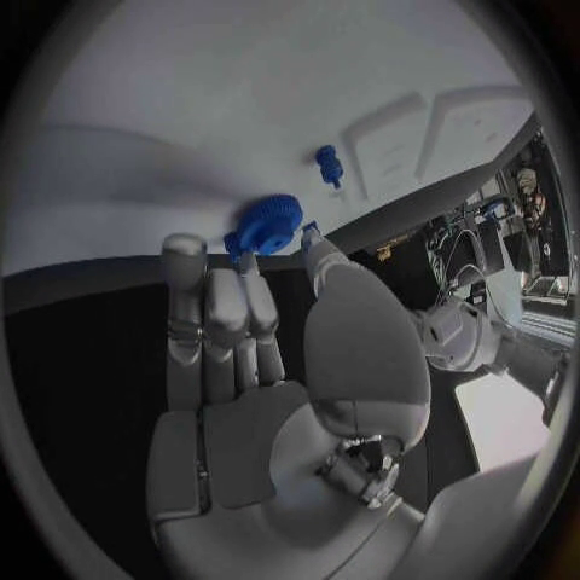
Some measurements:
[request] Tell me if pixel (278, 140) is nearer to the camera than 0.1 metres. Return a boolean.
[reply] true
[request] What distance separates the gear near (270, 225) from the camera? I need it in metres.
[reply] 0.125 metres
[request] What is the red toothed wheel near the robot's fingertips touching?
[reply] The toothed wheel near the robot's fingertips is blue, not red, and it is touching the robot's fingers.
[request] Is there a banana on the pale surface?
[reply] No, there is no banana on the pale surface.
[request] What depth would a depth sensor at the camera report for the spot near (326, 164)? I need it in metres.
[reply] 0.083 metres
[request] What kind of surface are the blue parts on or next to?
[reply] They are on or next to a smooth, pale white or grey surface.
